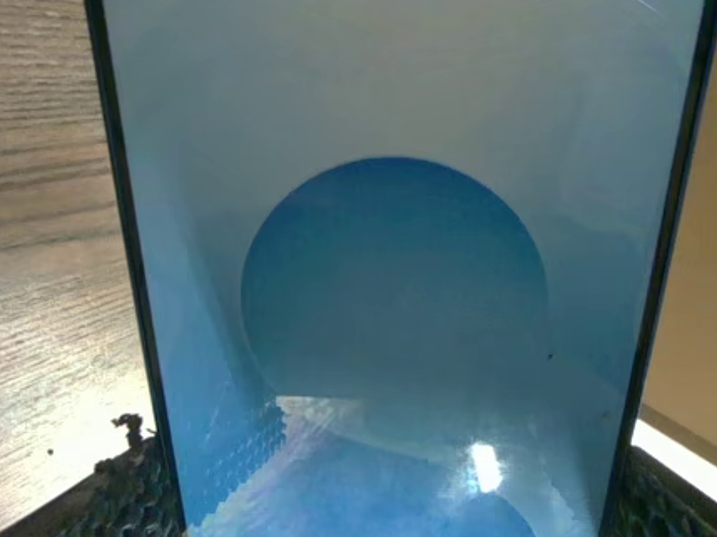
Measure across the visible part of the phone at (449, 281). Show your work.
Physical span ≈ 7.8 cm
Endpoints: (132, 281), (662, 281)
Apparent span = 662 − 132 = 530 px
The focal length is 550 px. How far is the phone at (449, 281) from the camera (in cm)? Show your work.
Depth = focal length × physical span / apparent span = 550 × 7.8 / 530 = 8.1 cm
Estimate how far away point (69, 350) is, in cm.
16.4
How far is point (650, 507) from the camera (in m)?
0.08
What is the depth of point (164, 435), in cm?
8.8
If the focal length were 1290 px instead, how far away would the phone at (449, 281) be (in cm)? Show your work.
Depth = focal length × physical span / apparent span = 1290 × 7.8 / 530 = 19.0 cm
